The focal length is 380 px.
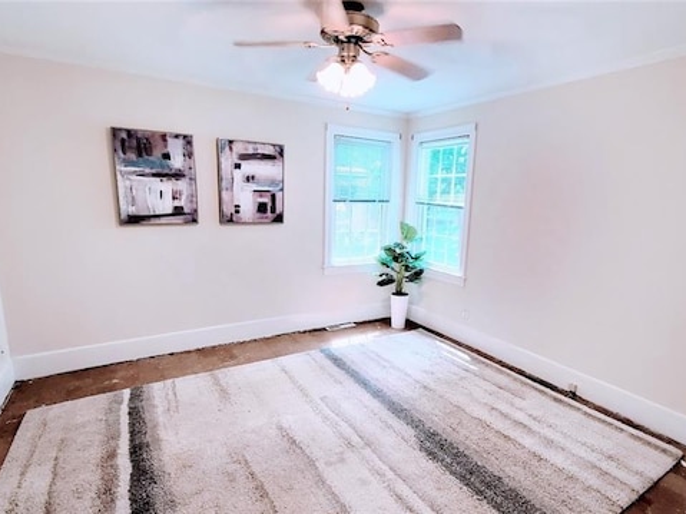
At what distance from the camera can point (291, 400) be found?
2.77 meters

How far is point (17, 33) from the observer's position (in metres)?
2.48

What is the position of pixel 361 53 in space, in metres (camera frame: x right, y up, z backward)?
(0.12, 1.26, -2.37)

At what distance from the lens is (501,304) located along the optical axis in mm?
3425

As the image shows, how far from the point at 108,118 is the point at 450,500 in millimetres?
3458

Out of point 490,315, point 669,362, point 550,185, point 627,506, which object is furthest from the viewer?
point 490,315

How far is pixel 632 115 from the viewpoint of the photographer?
7.91 feet

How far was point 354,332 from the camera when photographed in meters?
4.14

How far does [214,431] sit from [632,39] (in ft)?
11.1

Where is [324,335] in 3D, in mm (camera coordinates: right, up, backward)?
(-181, -830, -4043)

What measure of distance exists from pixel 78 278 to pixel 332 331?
7.57 feet

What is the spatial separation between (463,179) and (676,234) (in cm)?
189

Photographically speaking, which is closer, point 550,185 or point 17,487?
point 17,487

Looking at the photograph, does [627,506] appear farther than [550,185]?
No

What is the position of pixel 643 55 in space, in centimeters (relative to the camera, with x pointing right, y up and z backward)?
(188, 126, -227)

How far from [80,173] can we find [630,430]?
4.29 meters

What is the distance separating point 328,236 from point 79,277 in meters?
2.19

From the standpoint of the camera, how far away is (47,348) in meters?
3.13

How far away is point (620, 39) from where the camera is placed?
2079 mm

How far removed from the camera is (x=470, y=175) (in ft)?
11.9

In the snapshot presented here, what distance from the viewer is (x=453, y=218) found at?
156 inches

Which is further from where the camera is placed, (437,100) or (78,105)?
(437,100)

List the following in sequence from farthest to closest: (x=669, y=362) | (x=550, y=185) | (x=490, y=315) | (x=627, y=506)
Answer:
(x=490, y=315), (x=550, y=185), (x=669, y=362), (x=627, y=506)
